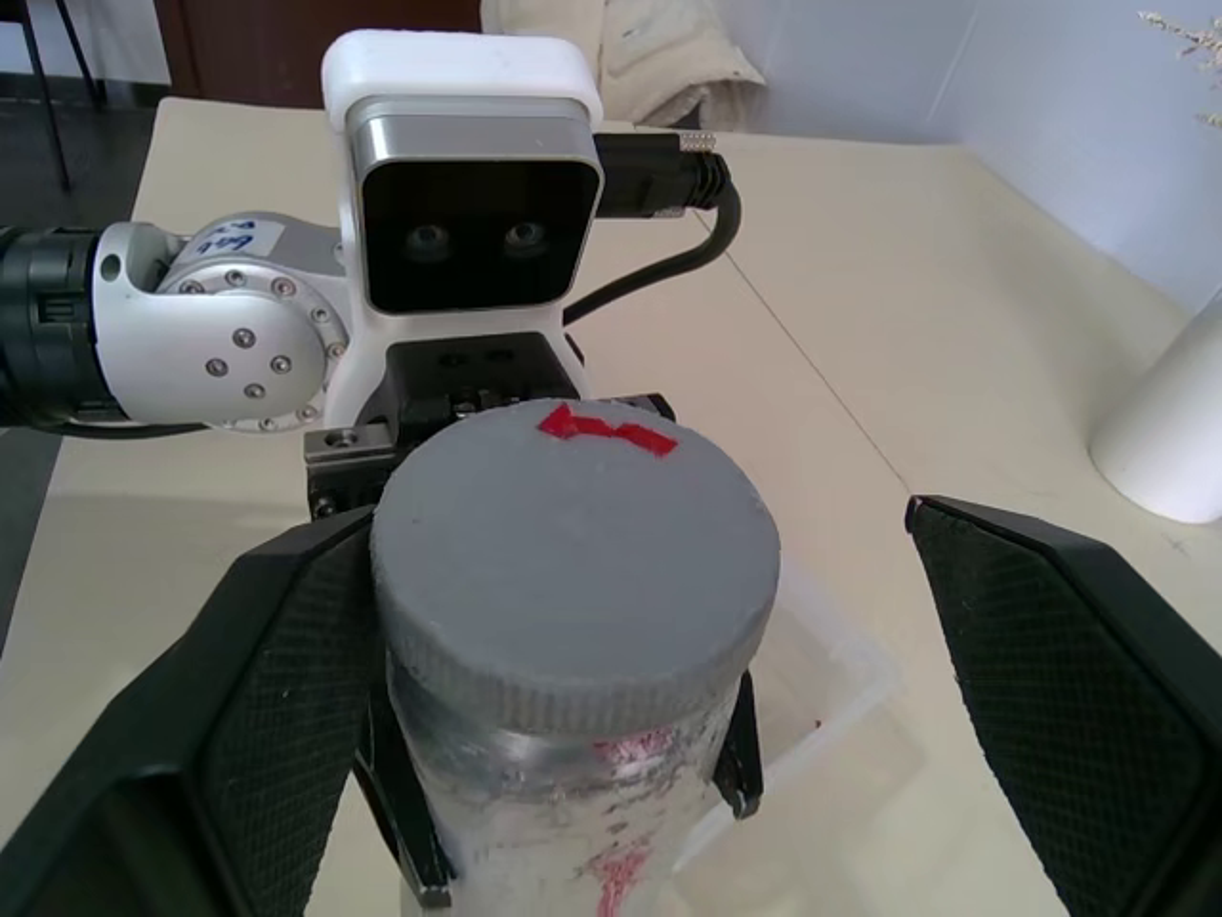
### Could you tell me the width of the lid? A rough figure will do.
about 2 inches

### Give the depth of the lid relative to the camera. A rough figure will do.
about 3 inches

